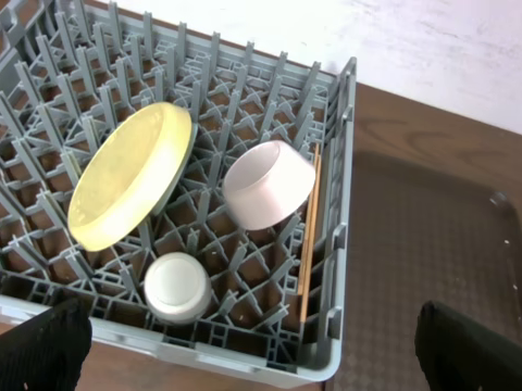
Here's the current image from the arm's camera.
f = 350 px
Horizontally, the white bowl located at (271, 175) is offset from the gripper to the right.
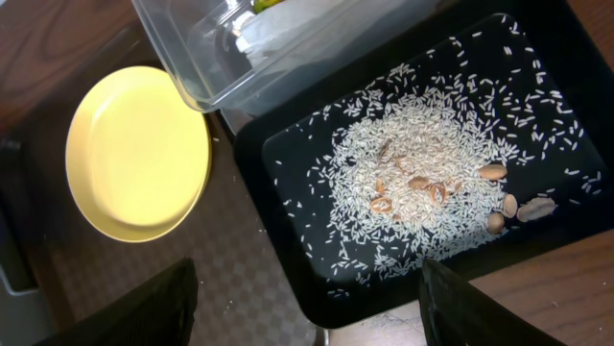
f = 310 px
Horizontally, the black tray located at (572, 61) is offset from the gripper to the right.
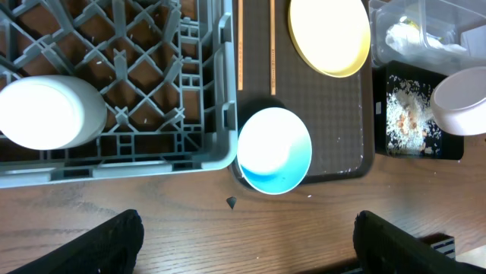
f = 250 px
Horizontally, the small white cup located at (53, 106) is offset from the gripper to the left.
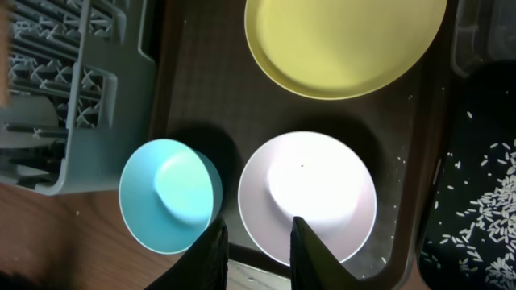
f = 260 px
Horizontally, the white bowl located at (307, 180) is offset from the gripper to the right.
